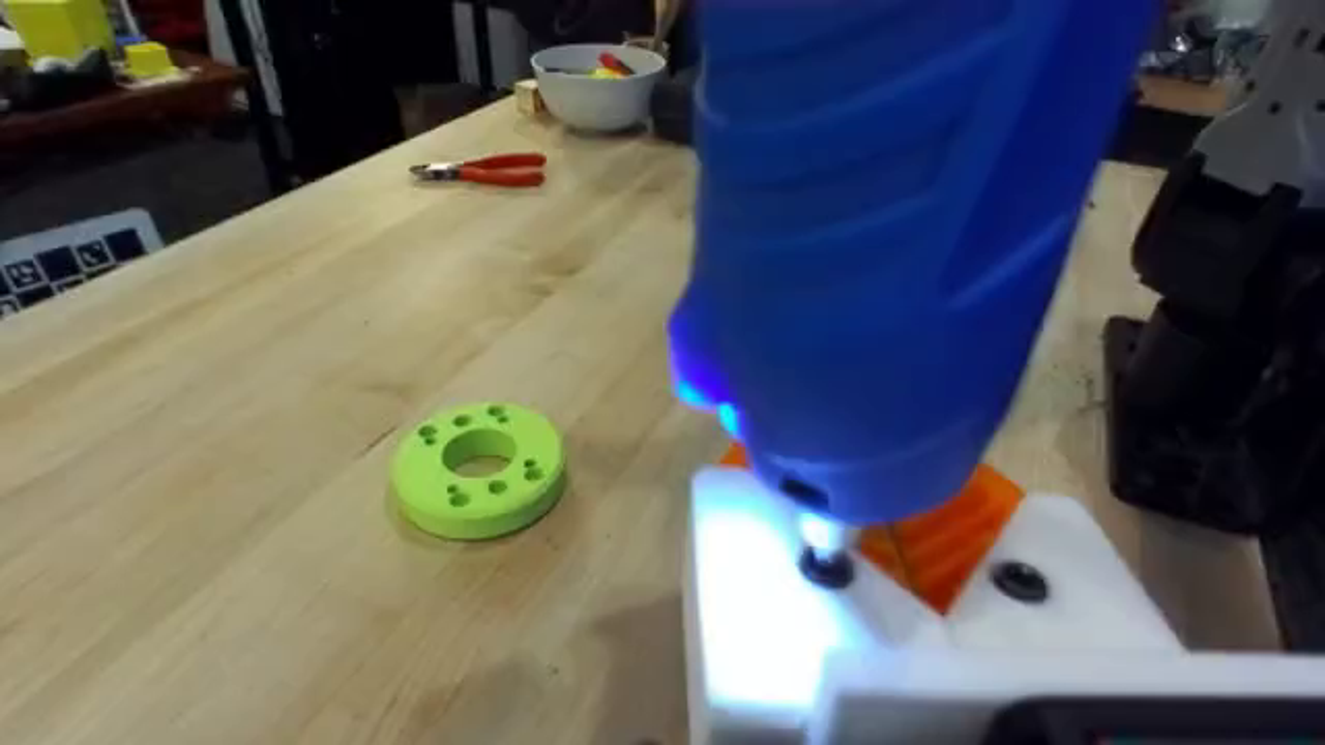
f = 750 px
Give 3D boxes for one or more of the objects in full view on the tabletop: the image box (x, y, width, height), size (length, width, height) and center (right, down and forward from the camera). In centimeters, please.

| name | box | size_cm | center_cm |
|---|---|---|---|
| green ring | [391, 401, 174, 139] | [8.4, 8.1, 2.2] | [-9.4, 5.4, 39.3] |

